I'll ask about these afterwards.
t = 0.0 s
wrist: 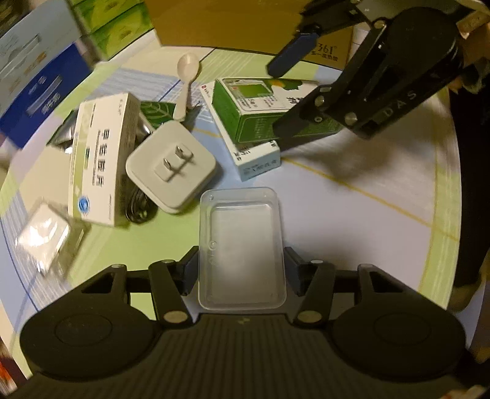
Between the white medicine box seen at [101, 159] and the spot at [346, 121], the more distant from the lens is the white medicine box seen at [101, 159].
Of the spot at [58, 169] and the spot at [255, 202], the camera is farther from the spot at [58, 169].
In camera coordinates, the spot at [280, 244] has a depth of 6.5 in.
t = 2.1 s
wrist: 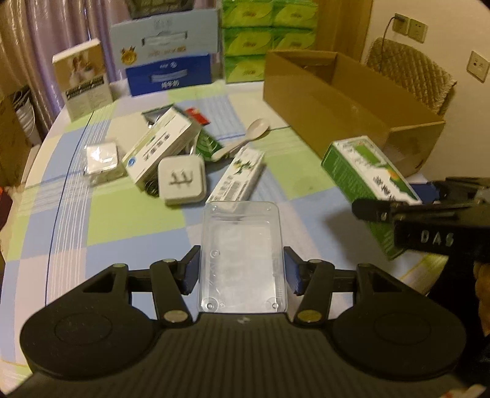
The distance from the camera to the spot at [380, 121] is 9.2 in.
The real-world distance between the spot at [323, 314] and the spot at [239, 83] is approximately 24.7 in.
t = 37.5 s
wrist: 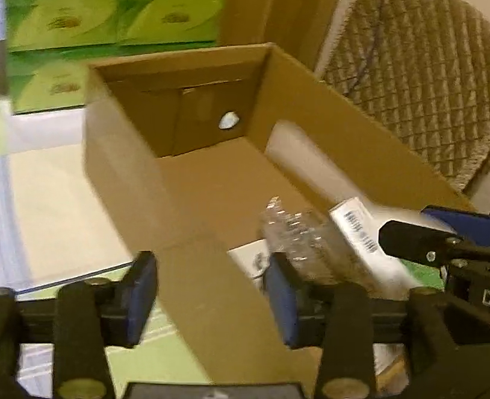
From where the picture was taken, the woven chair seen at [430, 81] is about 30.3 in away.
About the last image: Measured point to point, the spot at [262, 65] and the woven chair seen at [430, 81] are 17.3 in apart.
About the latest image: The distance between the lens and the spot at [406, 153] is 14.9 in.
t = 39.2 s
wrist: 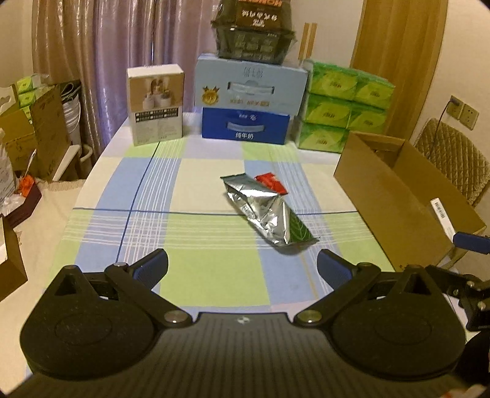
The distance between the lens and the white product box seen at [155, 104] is 19.1 in.
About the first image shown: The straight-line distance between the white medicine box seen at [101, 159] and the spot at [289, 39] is 10.8 in.
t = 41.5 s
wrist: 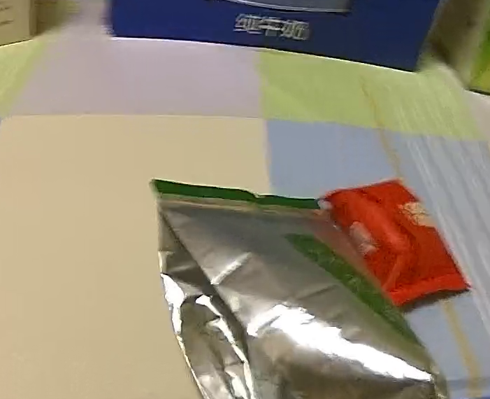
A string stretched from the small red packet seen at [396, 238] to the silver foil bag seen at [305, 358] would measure 3.6 in.
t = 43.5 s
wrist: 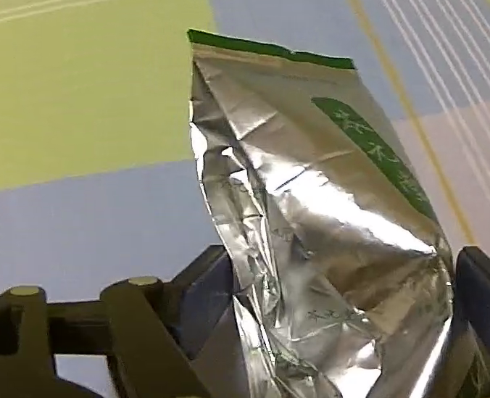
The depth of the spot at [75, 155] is 8.3 in.
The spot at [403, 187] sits 5.4 in from the camera.
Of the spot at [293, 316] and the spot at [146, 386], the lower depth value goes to the spot at [146, 386].
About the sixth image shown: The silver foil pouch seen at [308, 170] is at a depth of 5.4 in.
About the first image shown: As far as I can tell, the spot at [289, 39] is 10.1 in from the camera.
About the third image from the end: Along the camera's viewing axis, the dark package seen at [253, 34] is 16.7 in out.
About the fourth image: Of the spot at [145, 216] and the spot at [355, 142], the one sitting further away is the spot at [355, 142].
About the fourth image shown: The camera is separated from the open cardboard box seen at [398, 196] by 13.0 in.
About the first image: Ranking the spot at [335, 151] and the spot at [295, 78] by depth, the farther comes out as the spot at [295, 78].
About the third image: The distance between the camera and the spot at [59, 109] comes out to 20.1 in.
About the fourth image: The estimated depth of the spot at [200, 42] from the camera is 48.4 in.
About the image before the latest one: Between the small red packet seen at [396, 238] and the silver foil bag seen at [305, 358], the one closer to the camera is the silver foil bag.
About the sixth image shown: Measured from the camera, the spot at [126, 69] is 9.1 in away.
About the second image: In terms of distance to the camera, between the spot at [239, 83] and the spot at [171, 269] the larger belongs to the spot at [239, 83].
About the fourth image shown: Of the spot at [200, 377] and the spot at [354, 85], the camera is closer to the spot at [200, 377].
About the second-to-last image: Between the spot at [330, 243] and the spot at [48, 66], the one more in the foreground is the spot at [330, 243].
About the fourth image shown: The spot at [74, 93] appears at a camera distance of 39.8 in.
